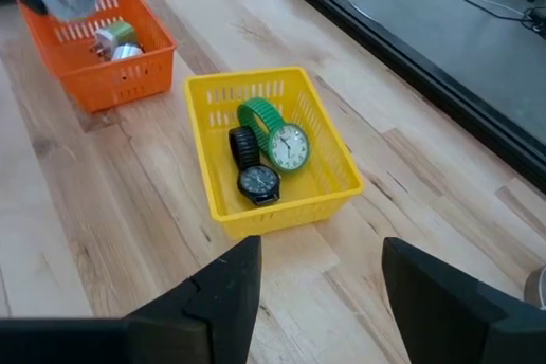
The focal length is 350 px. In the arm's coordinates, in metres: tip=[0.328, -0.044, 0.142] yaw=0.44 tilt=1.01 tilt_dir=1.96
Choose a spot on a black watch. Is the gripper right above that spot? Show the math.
Black watch: pixel (255, 168)
Spot straight below the gripper: (285, 359)
Offset right in the image ≈ -0.031 m
Offset up in the image ≈ 0.150 m
Image right, in the arm's axes = (cos(yaw), sin(yaw)) = (cos(0.44), sin(0.44)) = (0.905, 0.426)
Image up, in the arm's axes = (-sin(yaw), cos(yaw)) = (-0.426, 0.905)
Move = offset right · image right + offset up · image up = -0.031 · (0.905, 0.426) + 0.150 · (-0.426, 0.905) = (-0.092, 0.123) m
New position = tip + move = (0.328, -0.044) + (-0.092, 0.123) = (0.236, 0.079) m
Length of the move = √((-0.092)² + 0.123²) = 0.154 m
Lined up (within 0.02 m)? 0.154 ≥ 0.02, so no
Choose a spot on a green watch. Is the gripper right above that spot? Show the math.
Green watch: pixel (273, 133)
Spot straight below the gripper: (285, 359)
Offset right in the image ≈ -0.017 m
Offset up in the image ≈ 0.173 m
Image right, in the arm's axes = (cos(yaw), sin(yaw)) = (cos(0.44), sin(0.44)) = (0.905, 0.426)
Image up, in the arm's axes = (-sin(yaw), cos(yaw)) = (-0.426, 0.905)
Move = offset right · image right + offset up · image up = -0.017 · (0.905, 0.426) + 0.173 · (-0.426, 0.905) = (-0.089, 0.149) m
New position = tip + move = (0.328, -0.044) + (-0.089, 0.149) = (0.239, 0.105) m
Length of the move = √((-0.089)² + 0.149²) = 0.174 m
Lined up (within 0.02 m)? 0.174 ≥ 0.02, so no
